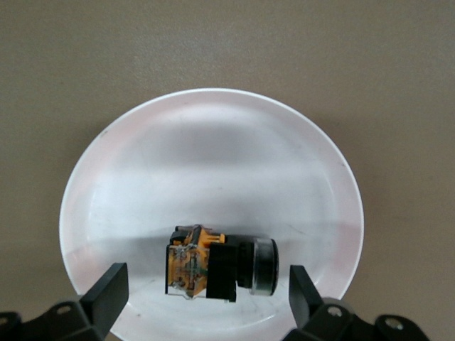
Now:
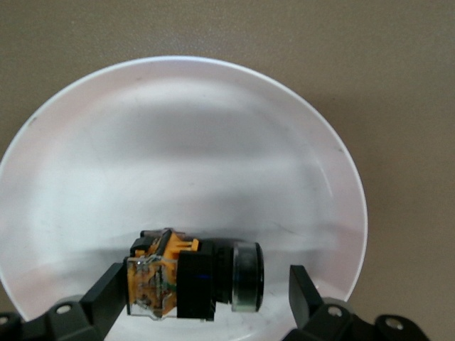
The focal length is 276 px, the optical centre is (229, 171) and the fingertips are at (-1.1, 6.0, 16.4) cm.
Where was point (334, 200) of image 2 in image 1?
[337, 206]
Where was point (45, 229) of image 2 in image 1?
[96, 221]
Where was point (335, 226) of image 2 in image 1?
[337, 227]
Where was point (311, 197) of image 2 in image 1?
[317, 202]
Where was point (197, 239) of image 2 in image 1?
[224, 234]
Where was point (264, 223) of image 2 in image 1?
[278, 222]
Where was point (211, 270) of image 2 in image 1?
[236, 259]
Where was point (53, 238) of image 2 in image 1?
[102, 228]
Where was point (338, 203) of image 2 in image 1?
[340, 208]
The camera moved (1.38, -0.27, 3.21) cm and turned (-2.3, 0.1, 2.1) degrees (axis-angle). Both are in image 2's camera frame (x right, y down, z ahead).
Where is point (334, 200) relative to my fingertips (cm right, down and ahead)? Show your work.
Match in image 1: (337, 206)
Lens distortion: small
Corrected for the turn = (337, 206) rotated by (2.3, -0.1, -2.1) degrees = (337, 191)
Shift in y = 191 - 200 = -9 px, too small to triangulate
Depth by eye: about 14.5 cm
Right of the camera = (x - centre x) * depth / focal length = (334 - 229) * 14.5 / 276 = 5.5 cm
Down from the camera = (y - centre y) * depth / focal length = (200 - 171) * 14.5 / 276 = 1.5 cm
Offset = (right, down, depth) - fingertips = (5.5, 1.5, 14.5) - (-1.1, 6.0, 16.4) = (6.6, -4.5, -1.9) cm
Between the fingers? no
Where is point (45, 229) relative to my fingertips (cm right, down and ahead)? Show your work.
Match in image 1: (96, 221)
Lens distortion: small
Corrected for the turn = (96, 221) rotated by (2.3, -0.1, -2.1) degrees = (98, 214)
Shift in x = 98 - 45 = 53 px
Pixels from centre = 98 - 229 = -131 px
Depth = (focal length * move right - pixels from centre * move ahead) / shift = (276 * 1.38 - (-131) * 3.21) / 53 = (380.88 - (-420.51)) / 53 = 801.39 / 53 = 15.1 cm
Right of the camera = (x - centre x) * depth / focal length = (45 - 229) * 15.1 / 276 = -10.1 cm
Down from the camera = (y - centre y) * depth / focal length = (229 - 171) * 15.1 / 276 = 3.2 cm
Offset = (right, down, depth) - fingertips = (-10.1, 3.2, 15.1) - (-1.1, 6.0, 16.4) = (-9.0, -2.8, -1.3) cm
Between the fingers? no
